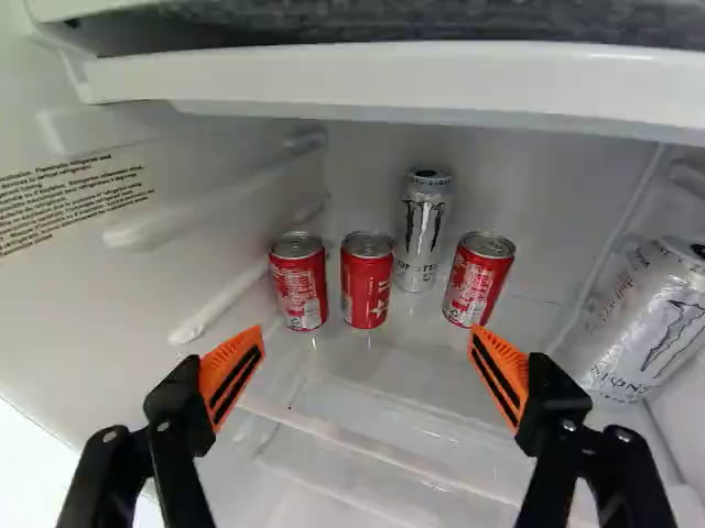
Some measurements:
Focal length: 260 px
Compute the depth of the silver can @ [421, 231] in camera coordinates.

approx. 12.1 inches

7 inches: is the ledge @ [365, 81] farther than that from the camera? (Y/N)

N

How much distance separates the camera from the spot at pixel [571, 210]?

approx. 12.2 inches

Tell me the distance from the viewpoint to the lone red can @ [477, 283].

approx. 10.8 inches

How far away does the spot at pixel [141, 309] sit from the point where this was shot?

approx. 6.7 inches

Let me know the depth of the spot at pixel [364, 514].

approx. 12.4 inches

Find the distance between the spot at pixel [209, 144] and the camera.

approx. 7.6 inches

